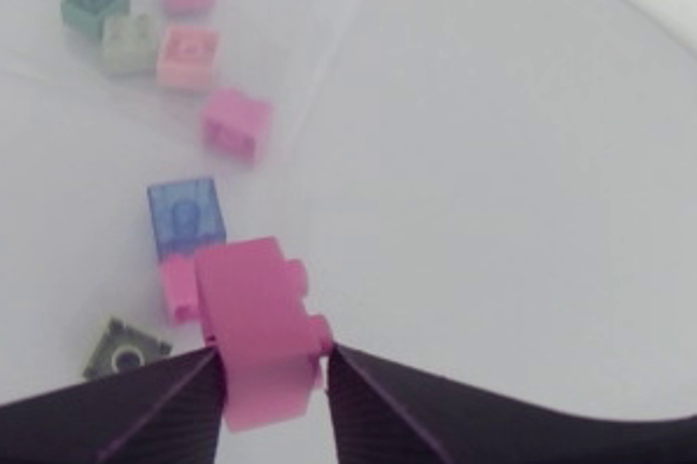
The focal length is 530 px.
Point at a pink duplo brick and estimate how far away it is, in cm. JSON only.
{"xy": [271, 339], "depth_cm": 10.1}
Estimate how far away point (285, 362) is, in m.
0.100
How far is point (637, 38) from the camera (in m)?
0.431
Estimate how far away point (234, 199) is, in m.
0.268
